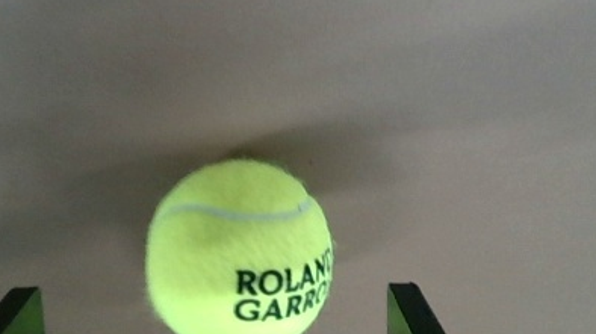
In gripper coordinates, the offset from the fingertips to the tennis ball is 0.2 inches to the right, 0.3 inches up and 0.8 inches forward.
